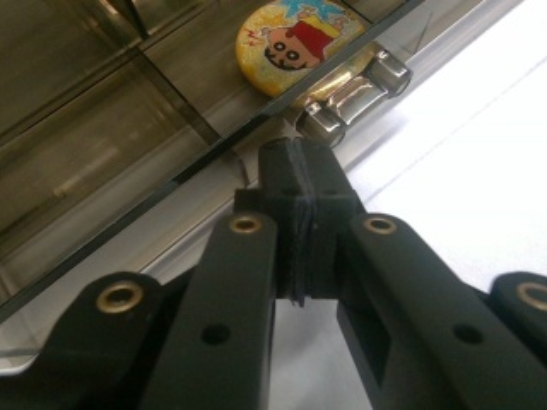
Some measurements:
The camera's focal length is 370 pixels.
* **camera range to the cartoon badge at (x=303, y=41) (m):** 0.122
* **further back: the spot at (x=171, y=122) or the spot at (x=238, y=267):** spot at (x=171, y=122)
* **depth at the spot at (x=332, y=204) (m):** 0.079
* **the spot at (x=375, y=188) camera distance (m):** 0.111
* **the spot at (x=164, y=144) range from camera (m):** 0.120
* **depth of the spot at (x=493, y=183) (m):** 0.110
